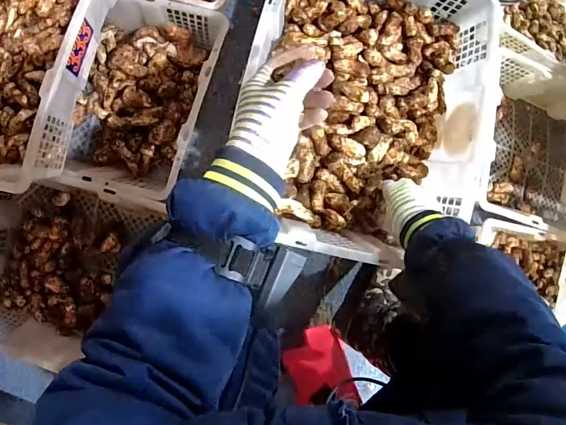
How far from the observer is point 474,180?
22.35 inches

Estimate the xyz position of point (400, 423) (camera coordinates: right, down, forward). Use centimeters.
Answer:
(9.1, 16.0, 27.3)

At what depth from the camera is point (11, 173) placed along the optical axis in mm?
477

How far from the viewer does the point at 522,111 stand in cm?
91.9

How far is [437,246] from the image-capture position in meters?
0.451

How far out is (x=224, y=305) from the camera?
0.314m

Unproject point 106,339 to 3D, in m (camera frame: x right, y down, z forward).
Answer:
(-0.138, 0.095, 0.284)

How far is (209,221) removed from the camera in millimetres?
318

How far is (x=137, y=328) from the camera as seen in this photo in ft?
0.923

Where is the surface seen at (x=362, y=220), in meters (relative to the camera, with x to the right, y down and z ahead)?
(0.129, 0.013, 0.662)

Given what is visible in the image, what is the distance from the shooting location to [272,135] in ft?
1.141

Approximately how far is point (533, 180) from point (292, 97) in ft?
2.830

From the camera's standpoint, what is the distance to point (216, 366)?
308 mm
